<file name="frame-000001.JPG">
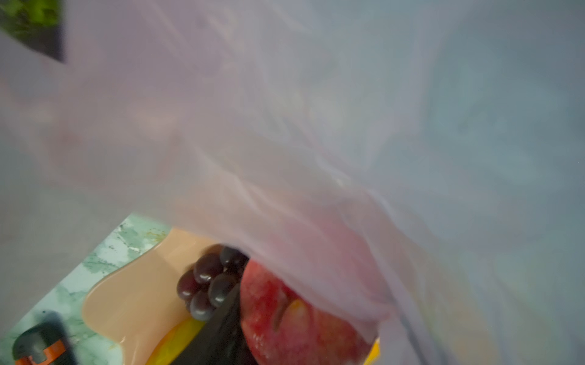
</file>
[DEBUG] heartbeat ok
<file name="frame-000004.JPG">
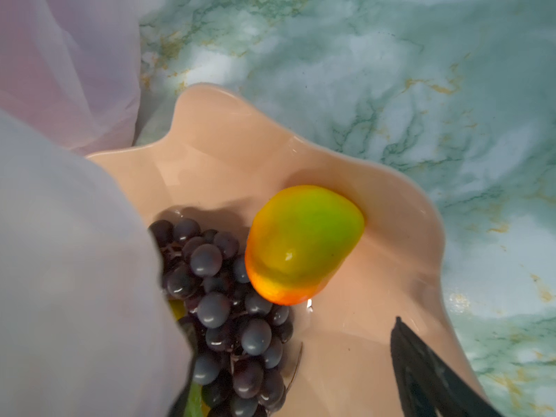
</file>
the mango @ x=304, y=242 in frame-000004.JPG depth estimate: 97 mm.
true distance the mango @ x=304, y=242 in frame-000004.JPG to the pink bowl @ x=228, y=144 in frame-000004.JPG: 71 mm.
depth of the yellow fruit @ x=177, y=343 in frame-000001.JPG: 133 mm.
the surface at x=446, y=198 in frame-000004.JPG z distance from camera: 132 mm.
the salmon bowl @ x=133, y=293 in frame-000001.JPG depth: 127 mm.
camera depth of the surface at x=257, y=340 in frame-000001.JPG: 71 mm.
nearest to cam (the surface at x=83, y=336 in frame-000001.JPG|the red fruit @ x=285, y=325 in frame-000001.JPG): The red fruit @ x=285, y=325 in frame-000001.JPG.
